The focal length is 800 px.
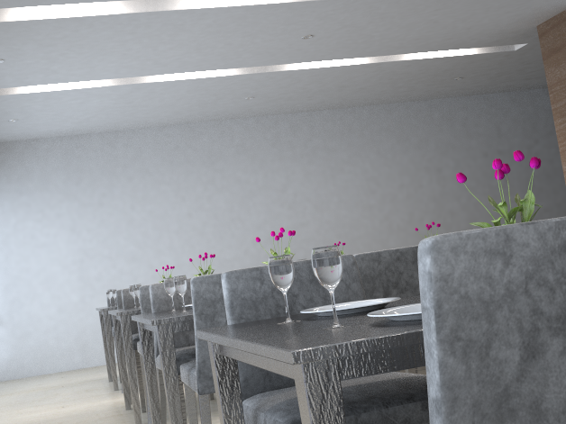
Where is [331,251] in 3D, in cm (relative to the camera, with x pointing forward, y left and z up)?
(136, -8, -7)

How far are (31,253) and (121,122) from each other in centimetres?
168

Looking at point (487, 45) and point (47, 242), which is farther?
point (47, 242)

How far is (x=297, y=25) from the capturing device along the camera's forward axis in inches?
232

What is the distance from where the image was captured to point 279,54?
21.7 feet

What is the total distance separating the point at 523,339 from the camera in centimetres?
96

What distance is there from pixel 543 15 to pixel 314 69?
1.96 m

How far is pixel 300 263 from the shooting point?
2.10 m

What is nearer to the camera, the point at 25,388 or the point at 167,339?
the point at 167,339

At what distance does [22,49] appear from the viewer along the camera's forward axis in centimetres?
540

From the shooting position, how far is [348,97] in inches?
348

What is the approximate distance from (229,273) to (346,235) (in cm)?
728

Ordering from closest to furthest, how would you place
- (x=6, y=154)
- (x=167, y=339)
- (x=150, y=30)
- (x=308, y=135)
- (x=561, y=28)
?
1. (x=167, y=339)
2. (x=150, y=30)
3. (x=561, y=28)
4. (x=6, y=154)
5. (x=308, y=135)

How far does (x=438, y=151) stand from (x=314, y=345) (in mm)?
8803

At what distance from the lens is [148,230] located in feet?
28.3

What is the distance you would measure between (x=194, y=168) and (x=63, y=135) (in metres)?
1.47

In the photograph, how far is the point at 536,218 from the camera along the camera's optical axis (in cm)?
994

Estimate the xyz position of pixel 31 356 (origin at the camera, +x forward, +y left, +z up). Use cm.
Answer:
(816, 262, -151)

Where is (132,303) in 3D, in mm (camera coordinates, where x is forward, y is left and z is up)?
(5268, 1002, -614)

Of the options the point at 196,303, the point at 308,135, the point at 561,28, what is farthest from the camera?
the point at 308,135

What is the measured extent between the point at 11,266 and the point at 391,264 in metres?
6.31

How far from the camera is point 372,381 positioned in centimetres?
184

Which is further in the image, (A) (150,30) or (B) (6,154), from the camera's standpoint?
(B) (6,154)
